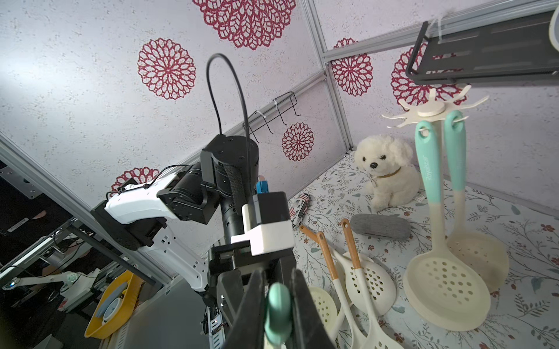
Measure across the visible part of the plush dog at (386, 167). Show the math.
Physical span ~ 22.8 cm
Opposite edges: (377, 135), (397, 205)
Apparent span = sqrt((397 - 377)**2 + (205 - 135)**2) = 73 px
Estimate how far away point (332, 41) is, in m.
0.756
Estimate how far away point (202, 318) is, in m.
0.640
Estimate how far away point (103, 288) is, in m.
1.035
